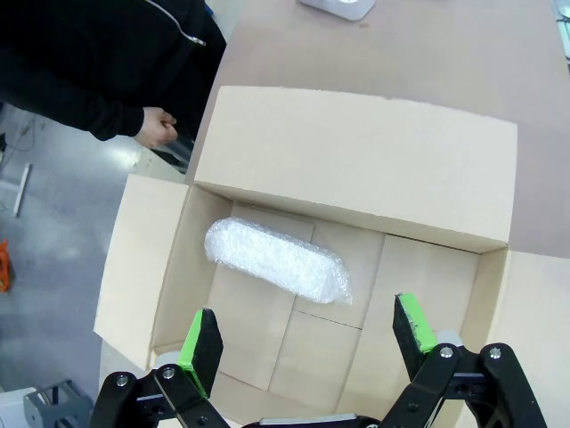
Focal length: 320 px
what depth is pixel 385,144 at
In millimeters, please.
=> The camera is separated from pixel 385,144 by 298 mm.
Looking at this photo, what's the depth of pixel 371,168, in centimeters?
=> Measured from the camera, pixel 371,168 is 30.0 cm away.
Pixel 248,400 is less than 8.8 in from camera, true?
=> No.
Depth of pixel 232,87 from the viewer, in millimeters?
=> From the lens, pixel 232,87 is about 360 mm away.
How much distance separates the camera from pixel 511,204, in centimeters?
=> Looking through the camera, pixel 511,204 is about 25.3 cm away.
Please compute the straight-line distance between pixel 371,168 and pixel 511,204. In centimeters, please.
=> The direct distance between pixel 371,168 and pixel 511,204 works out to 14.4 cm.
